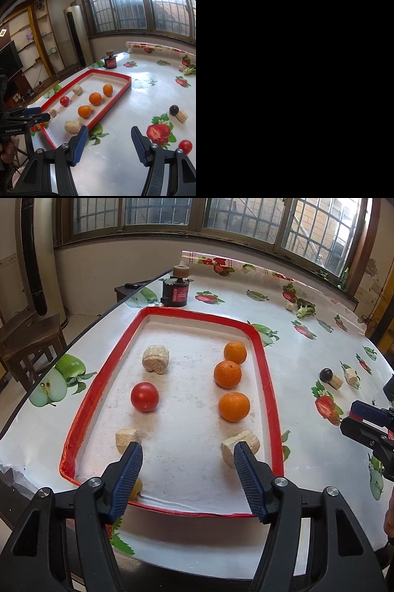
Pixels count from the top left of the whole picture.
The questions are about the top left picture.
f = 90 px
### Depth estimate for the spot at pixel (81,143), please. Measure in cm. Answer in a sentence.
Seen from the camera, the spot at pixel (81,143) lies at a depth of 9 cm.

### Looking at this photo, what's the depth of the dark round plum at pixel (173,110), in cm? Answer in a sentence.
From the viewpoint of this photo, the dark round plum at pixel (173,110) is 16 cm away.

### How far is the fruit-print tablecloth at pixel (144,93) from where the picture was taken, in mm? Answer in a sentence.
The fruit-print tablecloth at pixel (144,93) sits 257 mm from the camera.

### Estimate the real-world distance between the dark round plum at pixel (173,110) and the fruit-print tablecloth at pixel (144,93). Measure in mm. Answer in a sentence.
From the dark round plum at pixel (173,110) to the fruit-print tablecloth at pixel (144,93) it is 109 mm.

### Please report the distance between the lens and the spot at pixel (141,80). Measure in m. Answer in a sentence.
The z-distance from the camera to the spot at pixel (141,80) is 0.31 m.

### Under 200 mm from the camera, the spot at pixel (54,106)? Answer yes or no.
No

